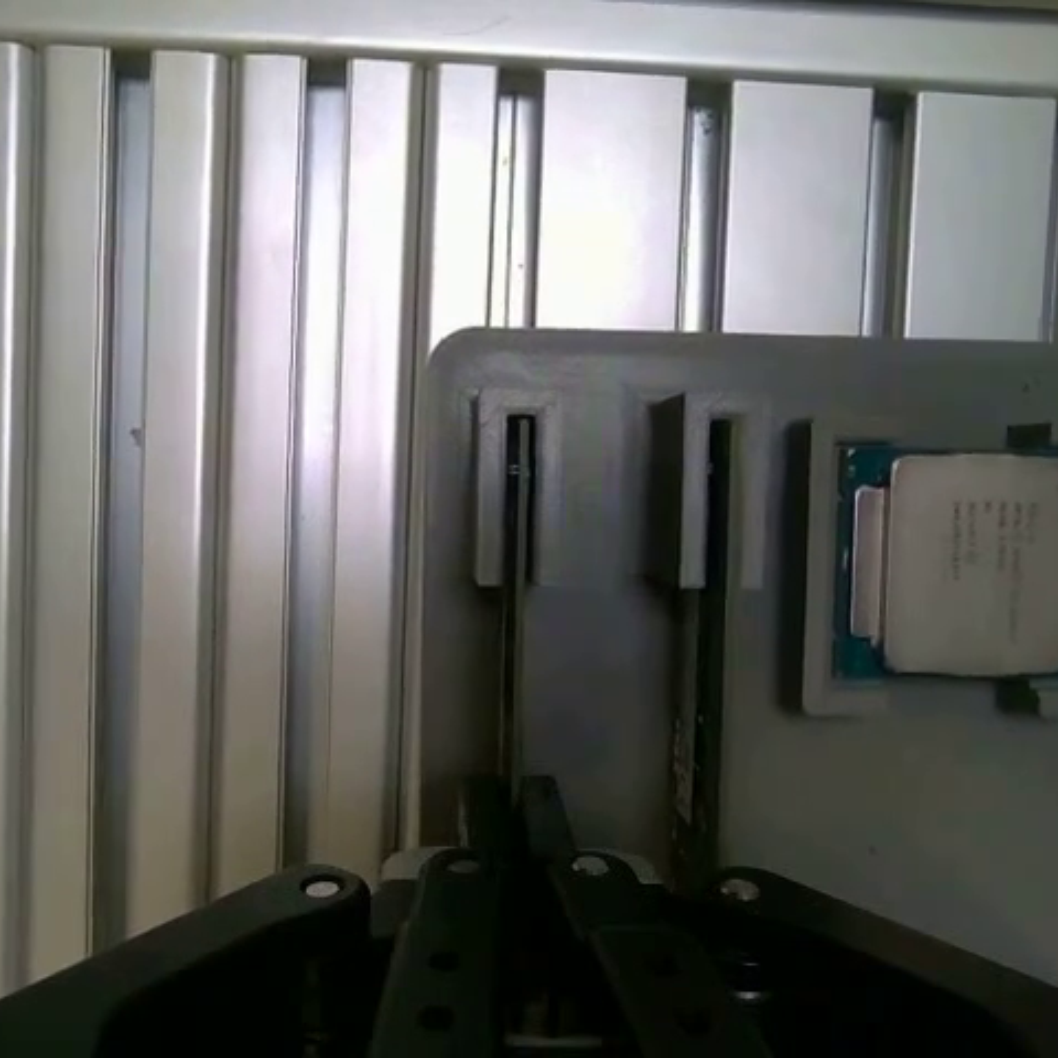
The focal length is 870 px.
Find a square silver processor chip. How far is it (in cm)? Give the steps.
Location: (984, 527)
Edges: (978, 676), (985, 456)
Size in the image = √((985 − 978)² + (676 − 456)²) = 220 px
Actual size ≈ 4.2 cm
Distance = focal length × actual size ÷ size in the image = 870 × 4.2 ÷ 220 = 16.6 cm
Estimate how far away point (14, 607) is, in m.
0.181
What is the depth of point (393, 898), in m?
0.108
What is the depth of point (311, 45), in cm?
17.7
